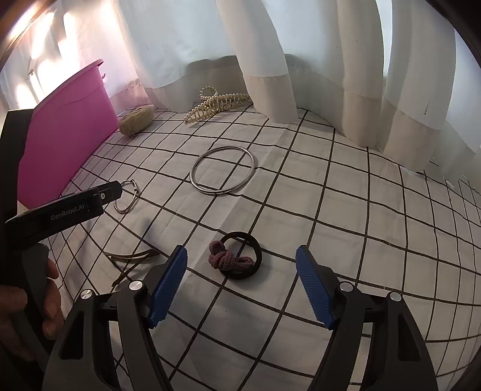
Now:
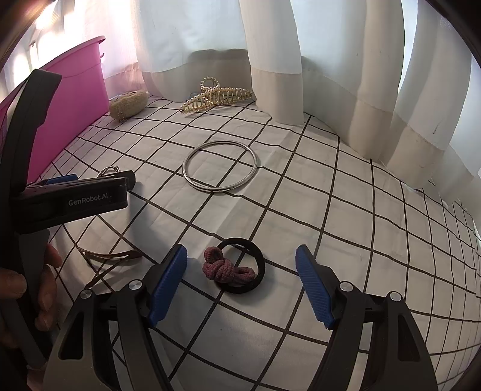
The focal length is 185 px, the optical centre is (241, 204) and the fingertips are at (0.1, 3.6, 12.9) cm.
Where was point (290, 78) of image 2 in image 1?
[277, 80]
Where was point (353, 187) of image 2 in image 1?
[347, 177]
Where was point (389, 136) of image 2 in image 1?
[381, 122]
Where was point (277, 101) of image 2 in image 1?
[270, 103]
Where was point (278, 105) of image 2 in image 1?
[272, 106]
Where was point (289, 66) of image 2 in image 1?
[275, 69]
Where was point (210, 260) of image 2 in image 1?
[214, 252]
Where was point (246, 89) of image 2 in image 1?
[243, 94]
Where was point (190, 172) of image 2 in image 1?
[196, 179]
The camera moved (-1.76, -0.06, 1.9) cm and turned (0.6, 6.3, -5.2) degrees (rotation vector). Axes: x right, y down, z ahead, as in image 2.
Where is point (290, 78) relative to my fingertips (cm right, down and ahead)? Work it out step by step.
In image 1: (277, 80)
Lens distortion: large, but it has little effect on this depth
With the camera's turn undone = (277, 80) rotated by (-0.6, -6.3, 5.2) degrees = (267, 88)
Parallax in x = 267 - 290 = -23 px
Pixels from centre = 267 - 241 = 26 px
Depth = (focal length · move right - pixels from centre · move ahead) / parallax = (185 · (-1.76) - 26 · 1.9) / (-23) = (-325.6 - 49.4) / (-23) = -375 / (-23) = 16.3 cm
Right of the camera ≈ 5.3 cm
Down from the camera ≈ -13.9 cm
Offset = (right, down, depth) - fingertips = (5.3, -13.9, 16.3) - (0.1, 3.6, 12.9) = (5.2, -17.5, 3.4) cm
Between the fingers? no
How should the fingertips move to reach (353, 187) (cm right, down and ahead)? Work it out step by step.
In image 1: (347, 177)
Lens distortion: large, but it has little effect on this depth
With the camera's turn undone = (347, 177) rotated by (-0.6, -6.3, 5.2) degrees = (323, 189)
Parallax in x = 323 - 353 = -30 px
Pixels from centre = 323 - 241 = 82 px
Depth = (focal length · move right - pixels from centre · move ahead) / parallax = (185 · (-1.76) - 82 · 1.9) / (-30) = (-325.6 - 155.8) / (-30) = -481.4 / (-30) = 16.0 cm
Right of the camera ≈ 11.1 cm
Down from the camera ≈ -1.7 cm
Offset = (right, down, depth) - fingertips = (11.1, -1.7, 16.0) - (0.1, 3.6, 12.9) = (11.0, -5.3, 3.1) cm
Between the fingers? no
